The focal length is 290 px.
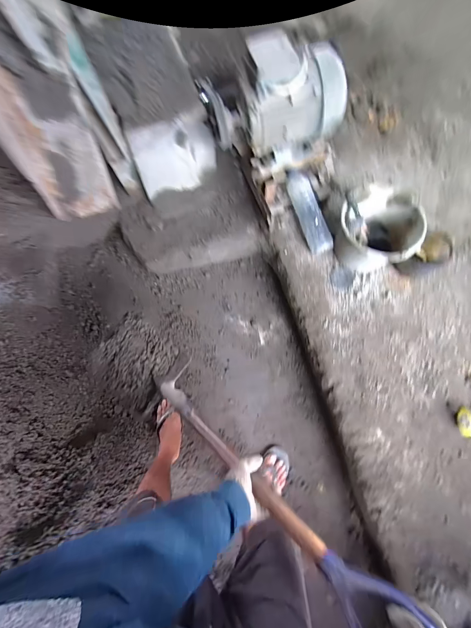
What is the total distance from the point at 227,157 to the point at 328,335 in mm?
759

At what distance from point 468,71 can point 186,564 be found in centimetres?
187.9

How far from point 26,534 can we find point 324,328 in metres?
1.070

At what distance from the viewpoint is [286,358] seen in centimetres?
115.7

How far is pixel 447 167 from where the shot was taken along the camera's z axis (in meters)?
1.161

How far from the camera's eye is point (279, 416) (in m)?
1.103

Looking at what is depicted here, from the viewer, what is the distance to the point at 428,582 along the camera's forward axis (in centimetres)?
79.6

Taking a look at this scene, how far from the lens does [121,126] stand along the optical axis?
2.848 ft

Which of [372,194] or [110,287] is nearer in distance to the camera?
[372,194]

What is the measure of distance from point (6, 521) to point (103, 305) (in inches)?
29.46

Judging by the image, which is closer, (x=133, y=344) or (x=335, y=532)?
(x=133, y=344)

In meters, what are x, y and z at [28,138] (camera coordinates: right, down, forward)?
(-0.315, -0.267, 0.445)

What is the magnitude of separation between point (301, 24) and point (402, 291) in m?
1.268

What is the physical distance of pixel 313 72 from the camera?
76.6cm

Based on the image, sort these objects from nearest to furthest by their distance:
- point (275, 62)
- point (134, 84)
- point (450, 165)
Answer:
point (275, 62)
point (134, 84)
point (450, 165)

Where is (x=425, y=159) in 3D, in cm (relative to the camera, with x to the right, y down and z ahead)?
(77.0, -62.7, 118.5)

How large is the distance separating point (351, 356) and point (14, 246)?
1277mm

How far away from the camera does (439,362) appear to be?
98.9 cm

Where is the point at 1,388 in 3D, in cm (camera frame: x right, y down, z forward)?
(-77.4, 24.7, 96.8)

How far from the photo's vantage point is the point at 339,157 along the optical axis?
1207 mm

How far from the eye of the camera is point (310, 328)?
101.9 centimetres

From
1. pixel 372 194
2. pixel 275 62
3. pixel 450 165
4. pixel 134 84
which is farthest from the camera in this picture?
pixel 450 165

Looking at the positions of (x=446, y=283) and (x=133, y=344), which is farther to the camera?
(x=446, y=283)
